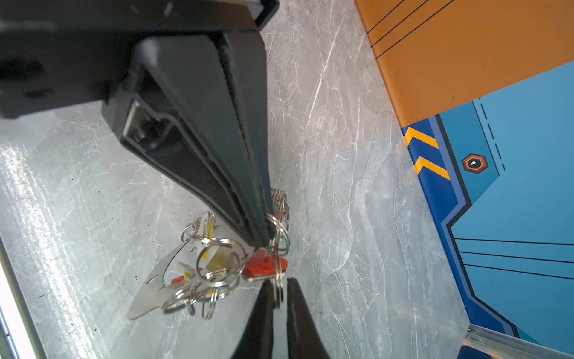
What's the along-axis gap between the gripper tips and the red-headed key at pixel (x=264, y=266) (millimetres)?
7 millimetres
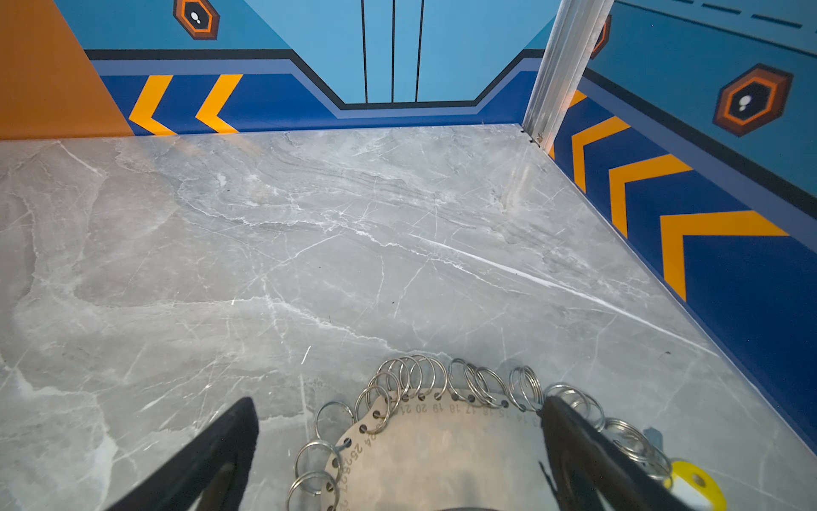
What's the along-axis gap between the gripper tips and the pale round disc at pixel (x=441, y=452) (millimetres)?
29 millimetres
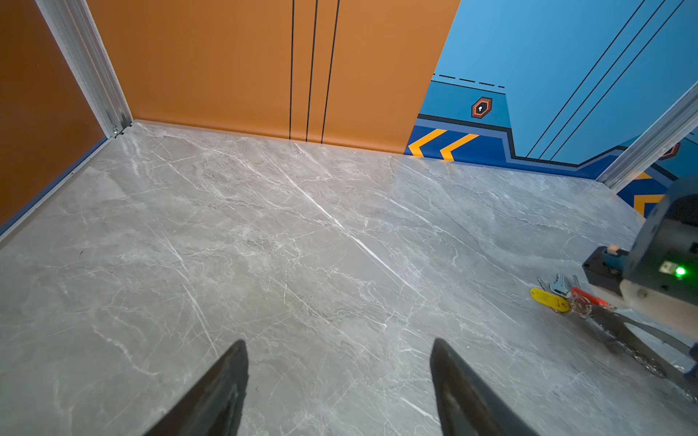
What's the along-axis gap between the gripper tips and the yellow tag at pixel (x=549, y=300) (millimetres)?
196 millimetres
